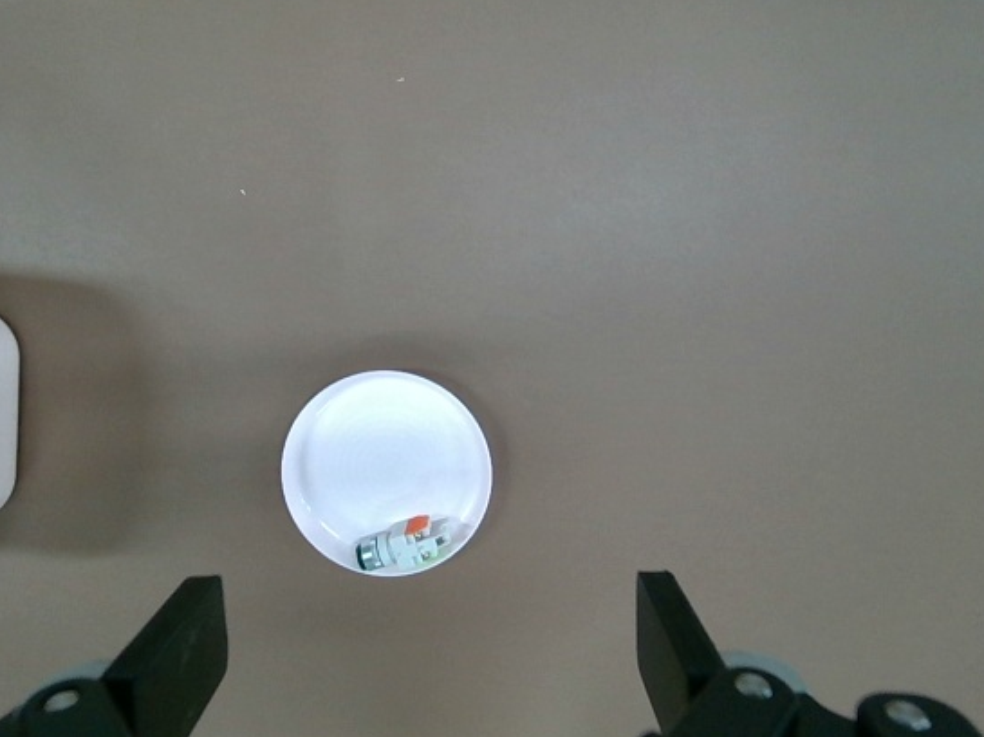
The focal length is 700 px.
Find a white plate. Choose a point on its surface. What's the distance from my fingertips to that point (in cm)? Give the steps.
Where the fingertips would meet: at (431, 584), depth ≈ 16.4 cm
White plate: at (387, 448), depth ≈ 61.7 cm
Forward = object depth - fingertip depth = 61.7 - 16.4 = 45.3 cm
Right of the fingertips ≈ -6.9 cm
Down from the fingertips ≈ 4.5 cm
Distance = sqrt(forward^2 + right^2 + down^2) = sqrt(45.3^2 + (-6.9)^2 + 4.5^2) = 46.0 cm
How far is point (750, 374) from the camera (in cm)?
61.0
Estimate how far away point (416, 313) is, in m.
0.612
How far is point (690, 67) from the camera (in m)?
0.585
